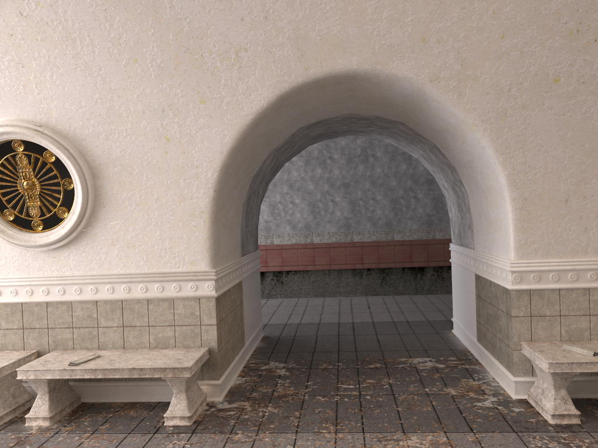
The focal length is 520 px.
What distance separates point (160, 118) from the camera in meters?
4.47

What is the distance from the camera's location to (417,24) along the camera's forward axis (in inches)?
153

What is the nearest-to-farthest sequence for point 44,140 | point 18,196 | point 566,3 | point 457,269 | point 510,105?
point 566,3, point 510,105, point 44,140, point 18,196, point 457,269

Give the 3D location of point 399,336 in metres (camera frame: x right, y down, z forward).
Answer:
(1.36, 1.53, 7.04)

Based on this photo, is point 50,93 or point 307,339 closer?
point 50,93

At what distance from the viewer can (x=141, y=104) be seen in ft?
14.5

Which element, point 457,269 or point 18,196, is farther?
point 457,269

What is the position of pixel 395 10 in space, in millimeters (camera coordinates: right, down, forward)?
(715, -1580, 3833)

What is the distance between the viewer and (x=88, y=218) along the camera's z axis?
4827 millimetres

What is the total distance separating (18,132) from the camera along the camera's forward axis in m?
4.50

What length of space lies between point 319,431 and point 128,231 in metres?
2.48

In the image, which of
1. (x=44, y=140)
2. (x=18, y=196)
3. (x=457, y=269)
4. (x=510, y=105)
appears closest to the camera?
(x=510, y=105)

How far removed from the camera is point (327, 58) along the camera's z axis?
13.5ft

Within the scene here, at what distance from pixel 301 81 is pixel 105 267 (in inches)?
99.9

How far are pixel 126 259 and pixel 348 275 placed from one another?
864 cm

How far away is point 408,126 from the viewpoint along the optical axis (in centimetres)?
595

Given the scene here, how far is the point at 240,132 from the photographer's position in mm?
4493

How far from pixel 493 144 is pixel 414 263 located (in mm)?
8588

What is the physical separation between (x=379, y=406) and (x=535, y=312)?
1.61m

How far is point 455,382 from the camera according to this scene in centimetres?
510

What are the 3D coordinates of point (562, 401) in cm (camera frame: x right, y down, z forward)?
(208, 140, 409)

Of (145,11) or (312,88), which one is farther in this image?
(312,88)

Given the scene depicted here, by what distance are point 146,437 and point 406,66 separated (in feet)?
11.8
